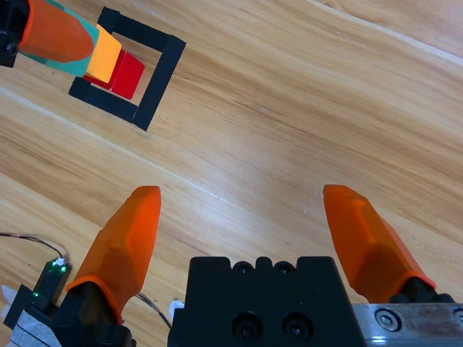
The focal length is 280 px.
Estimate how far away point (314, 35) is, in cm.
27.8
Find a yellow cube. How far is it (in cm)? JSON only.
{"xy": [106, 50], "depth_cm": 24.3}
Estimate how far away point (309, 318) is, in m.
0.07
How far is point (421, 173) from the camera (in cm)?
27.1
